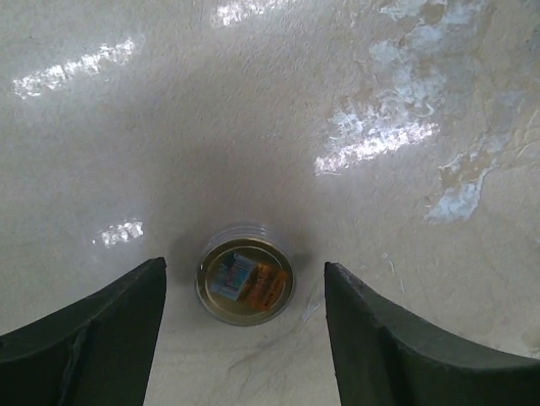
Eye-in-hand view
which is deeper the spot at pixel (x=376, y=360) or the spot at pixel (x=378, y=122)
the spot at pixel (x=378, y=122)
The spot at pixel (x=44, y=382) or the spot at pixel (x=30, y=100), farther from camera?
the spot at pixel (x=30, y=100)
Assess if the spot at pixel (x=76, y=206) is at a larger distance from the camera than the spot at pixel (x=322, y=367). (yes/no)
no
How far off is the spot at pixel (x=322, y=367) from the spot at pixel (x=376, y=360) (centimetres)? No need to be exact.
around 11 centimeters
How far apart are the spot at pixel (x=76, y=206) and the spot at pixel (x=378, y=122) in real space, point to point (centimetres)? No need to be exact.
around 12 centimeters
